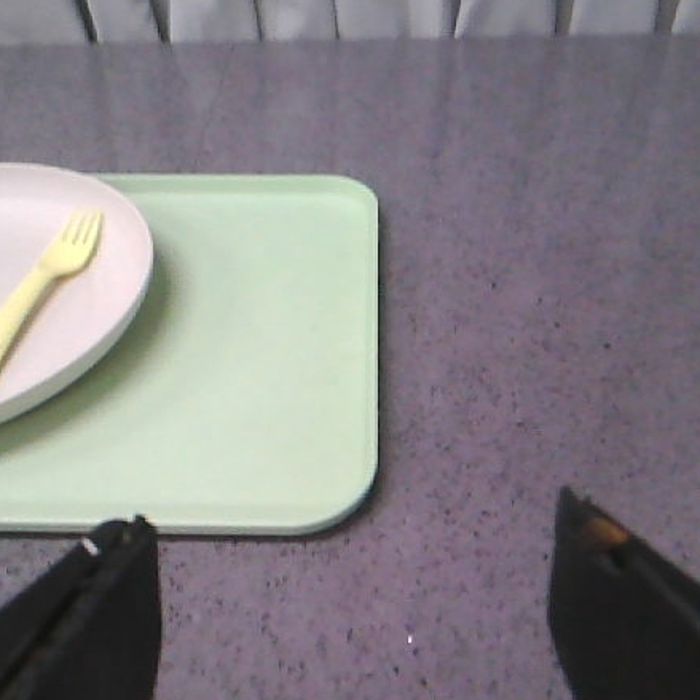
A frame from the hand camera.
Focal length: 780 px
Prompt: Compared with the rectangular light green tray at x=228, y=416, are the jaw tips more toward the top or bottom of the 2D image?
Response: bottom

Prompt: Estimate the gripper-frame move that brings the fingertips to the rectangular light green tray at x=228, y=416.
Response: left: 5.3 cm, down: 8.1 cm and forward: 22.6 cm

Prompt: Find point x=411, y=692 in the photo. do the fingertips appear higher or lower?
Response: higher

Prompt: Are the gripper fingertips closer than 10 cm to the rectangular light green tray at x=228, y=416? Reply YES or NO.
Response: NO

